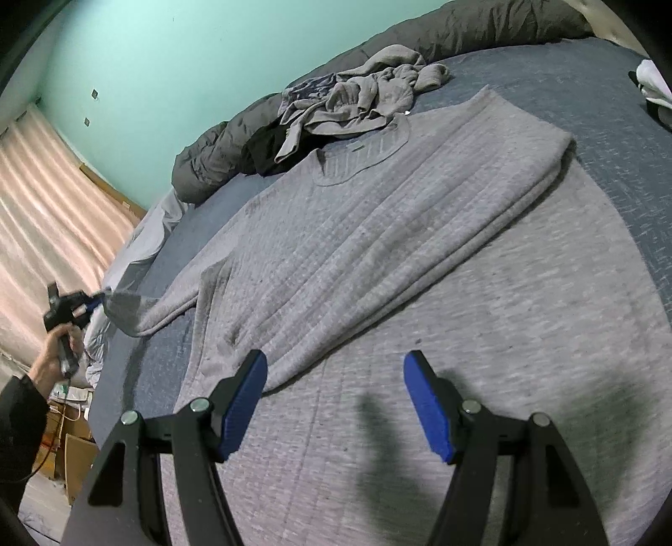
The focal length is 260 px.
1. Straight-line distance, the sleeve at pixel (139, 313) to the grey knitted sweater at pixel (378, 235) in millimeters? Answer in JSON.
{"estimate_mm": 526}
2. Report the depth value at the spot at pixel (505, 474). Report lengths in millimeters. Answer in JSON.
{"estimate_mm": 78}
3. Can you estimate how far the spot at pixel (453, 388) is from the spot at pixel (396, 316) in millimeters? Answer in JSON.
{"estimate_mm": 94}
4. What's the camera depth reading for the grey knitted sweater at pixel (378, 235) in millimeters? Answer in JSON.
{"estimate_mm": 211}
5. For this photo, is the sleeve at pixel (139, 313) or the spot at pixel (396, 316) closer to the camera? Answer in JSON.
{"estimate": "spot at pixel (396, 316)"}
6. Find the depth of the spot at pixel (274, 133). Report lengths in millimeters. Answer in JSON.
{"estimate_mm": 598}
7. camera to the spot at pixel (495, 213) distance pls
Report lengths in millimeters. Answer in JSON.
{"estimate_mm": 151}
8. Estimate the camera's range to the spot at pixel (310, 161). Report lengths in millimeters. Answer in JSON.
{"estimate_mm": 411}
